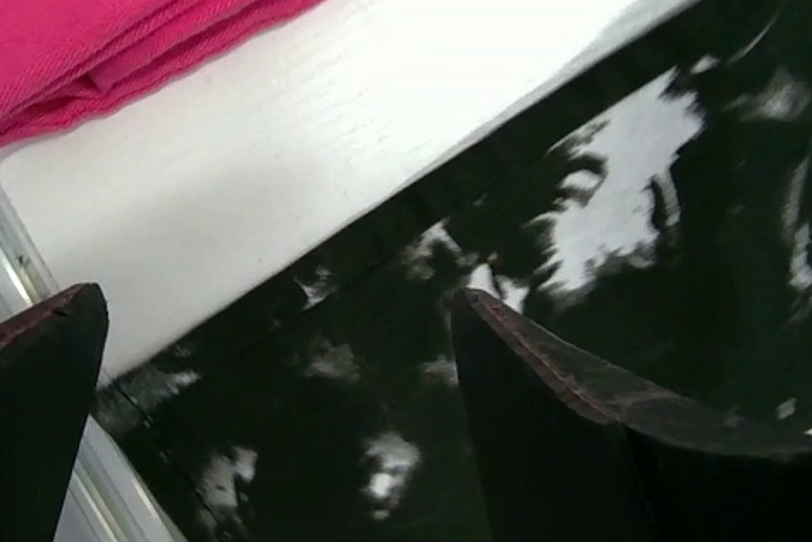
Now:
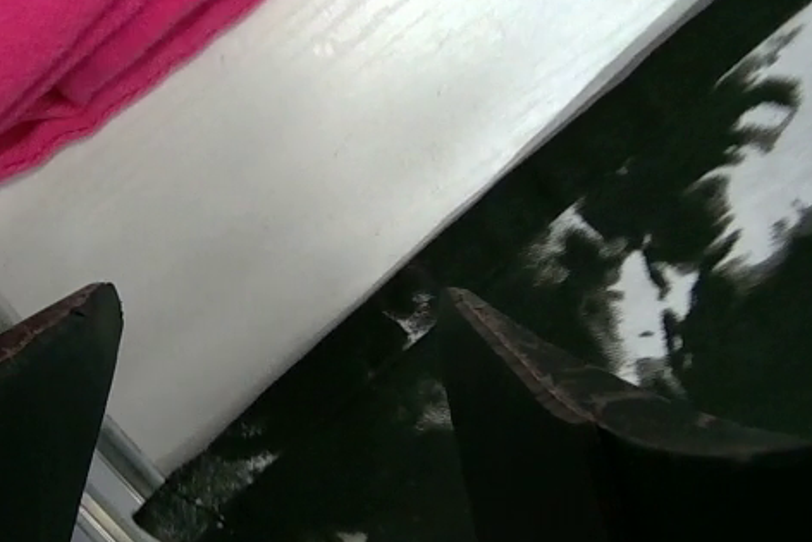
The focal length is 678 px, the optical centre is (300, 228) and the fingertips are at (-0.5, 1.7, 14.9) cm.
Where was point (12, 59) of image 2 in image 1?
[65, 48]
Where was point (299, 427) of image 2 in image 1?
[219, 356]
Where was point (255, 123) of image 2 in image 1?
[223, 126]
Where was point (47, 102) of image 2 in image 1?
[81, 84]
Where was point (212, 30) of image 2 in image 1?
[201, 56]
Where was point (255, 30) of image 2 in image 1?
[232, 62]
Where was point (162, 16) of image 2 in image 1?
[167, 39]
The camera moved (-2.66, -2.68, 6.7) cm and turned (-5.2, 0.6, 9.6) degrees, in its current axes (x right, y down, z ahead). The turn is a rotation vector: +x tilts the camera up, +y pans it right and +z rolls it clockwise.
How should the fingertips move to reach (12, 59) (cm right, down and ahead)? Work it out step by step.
In image 1: (65, 48)
Lens distortion: small
With the camera's turn undone = (65, 48) rotated by (5.2, -0.6, -9.6) degrees = (18, 24)
Disparity in y = 24 − 59 = -35 px
Pixels from centre = 24 − 228 = -204 px
Depth = (focal length × move down − pixels from centre × move ahead) ÷ disparity = (678 × (-2.68) − (-204) × 6.7) ÷ (-35) = (-1817.04 − (-1366.8)) ÷ (-35) = -450.24 ÷ (-35) = 12.9 cm
Right of the camera = (x − centre x) × depth ÷ focal length = (12 − 300) × 12.9 ÷ 678 = -5.5 cm
Down from the camera = (y − centre y) × depth ÷ focal length = (59 − 228) × 12.9 ÷ 678 = -3.2 cm
From the fingertips = (right, down, depth) − fingertips = (-5.5, -3.2, 12.9) − (-0.5, 1.7, 14.9) = (-5.0, -4.9, -2.0) cm
Between the fingers? no
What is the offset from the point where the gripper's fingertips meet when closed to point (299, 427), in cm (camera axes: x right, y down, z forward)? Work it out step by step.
In image 1: (219, 356)
Lens distortion: small
With the camera's turn undone = (219, 356) rotated by (5.2, -0.6, -9.6) degrees = (230, 306)
Disparity in y = 306 − 427 = -121 px
Pixels from centre = 306 − 228 = 78 px
Depth = (focal length × move down − pixels from centre × move ahead) ÷ disparity = (678 × (-2.68) − 78 × 6.7) ÷ (-121) = (-1817.04 − 522.6) ÷ (-121) = -2339.64 ÷ (-121) = 19.3 cm
Right of the camera = (x − centre x) × depth ÷ focal length = (299 − 300) × 19.3 ÷ 678 = 0.0 cm
Down from the camera = (y − centre y) × depth ÷ focal length = (427 − 228) × 19.3 ÷ 678 = 5.7 cm
From the fingertips = (right, down, depth) − fingertips = (0.0, 5.7, 19.3) − (-0.5, 1.7, 14.9) = (0.5, 4.0, 4.4) cm
Between the fingers? no
